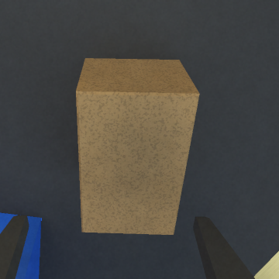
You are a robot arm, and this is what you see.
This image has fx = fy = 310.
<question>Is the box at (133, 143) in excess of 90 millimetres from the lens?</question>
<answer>yes</answer>
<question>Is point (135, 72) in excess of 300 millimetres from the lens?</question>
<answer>no</answer>
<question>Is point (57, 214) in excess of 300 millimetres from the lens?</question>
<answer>no</answer>
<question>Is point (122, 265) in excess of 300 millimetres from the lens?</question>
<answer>no</answer>
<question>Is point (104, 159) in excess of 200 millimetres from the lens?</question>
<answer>no</answer>
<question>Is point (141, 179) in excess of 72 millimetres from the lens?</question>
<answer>yes</answer>
